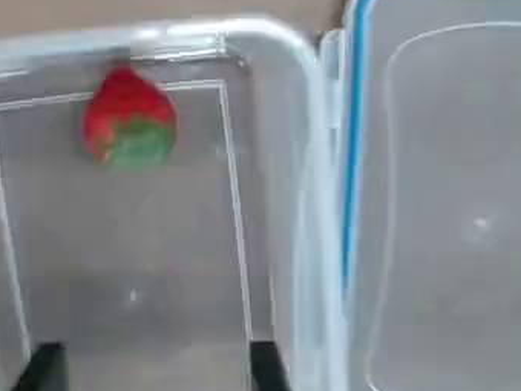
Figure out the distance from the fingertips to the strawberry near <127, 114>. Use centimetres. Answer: 7.6 centimetres
